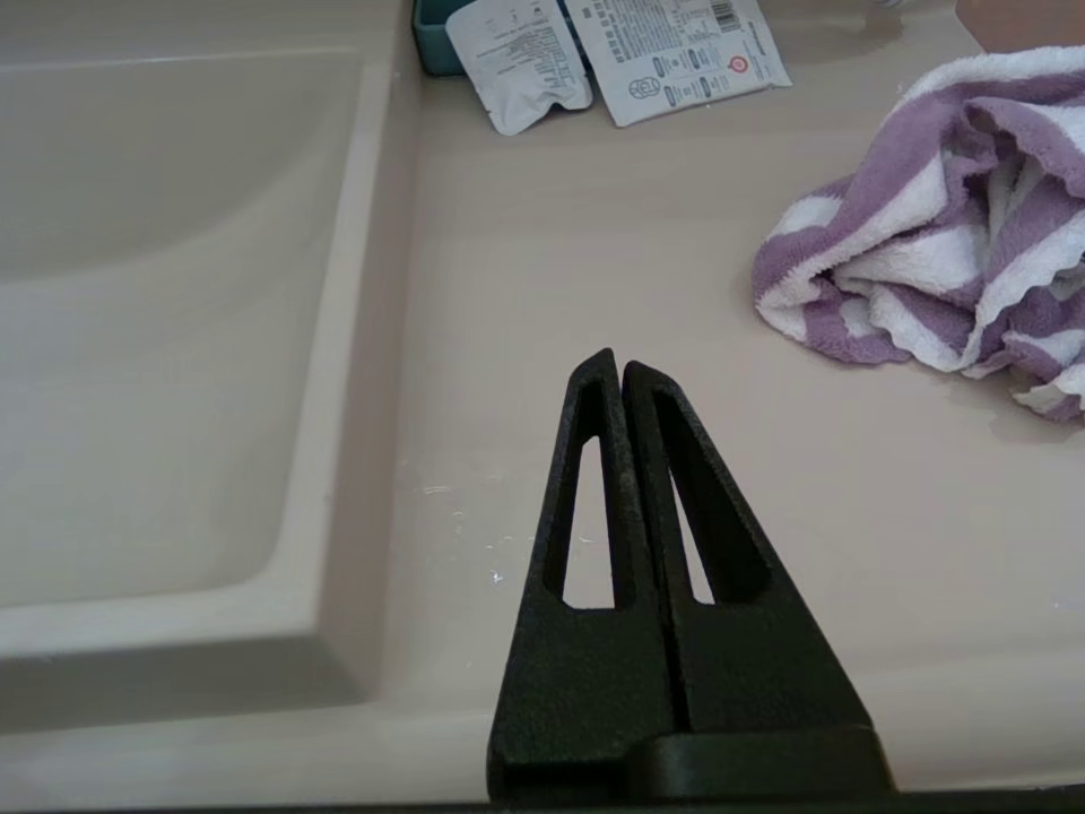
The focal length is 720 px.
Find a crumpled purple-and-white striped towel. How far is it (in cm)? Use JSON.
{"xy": [1022, 237], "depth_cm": 27.8}
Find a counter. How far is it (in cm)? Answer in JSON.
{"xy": [571, 283], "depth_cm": 33.5}
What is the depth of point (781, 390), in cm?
29.7
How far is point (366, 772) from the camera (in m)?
0.221
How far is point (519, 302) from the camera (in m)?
0.330
